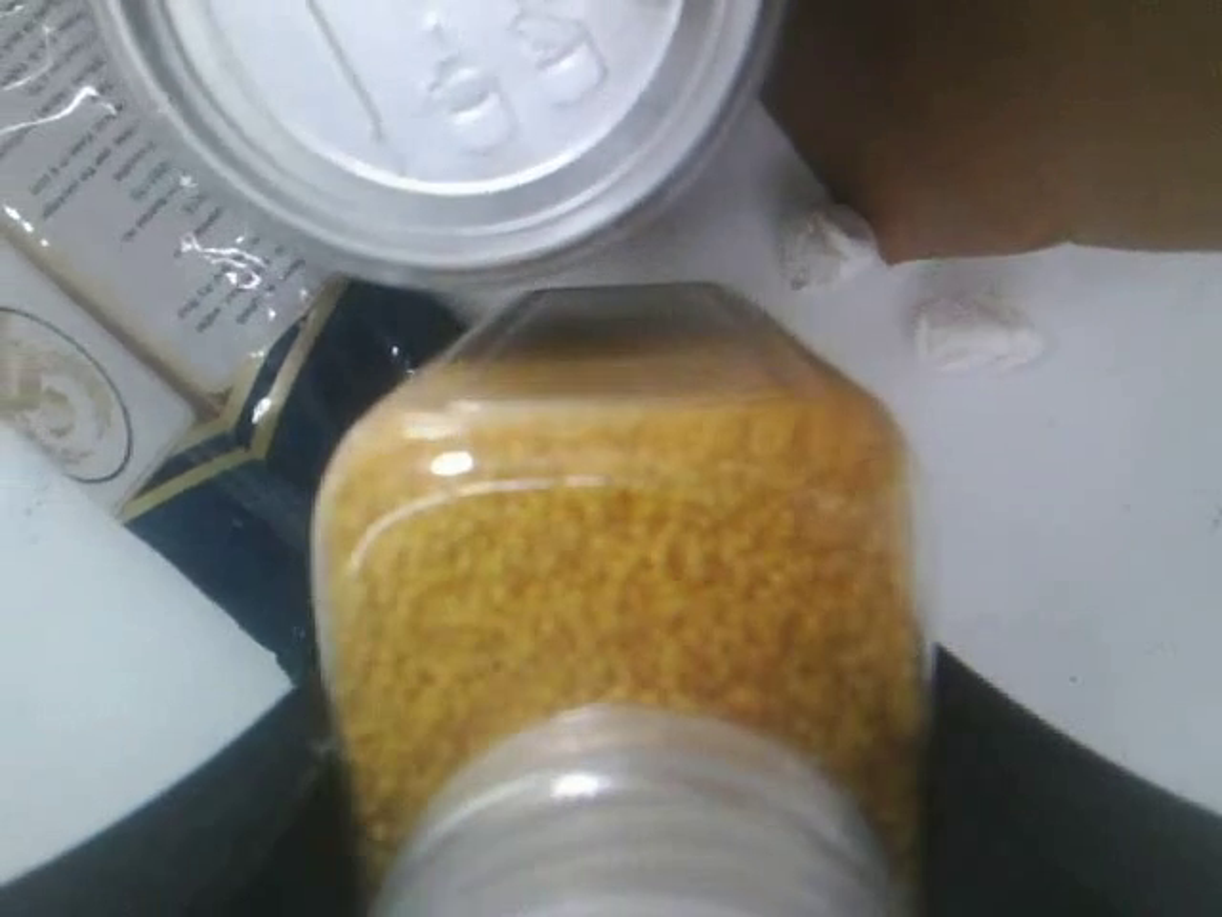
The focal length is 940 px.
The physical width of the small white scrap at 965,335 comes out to 2 centimetres.
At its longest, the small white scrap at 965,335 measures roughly 3 centimetres.
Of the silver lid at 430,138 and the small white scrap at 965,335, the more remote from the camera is the small white scrap.
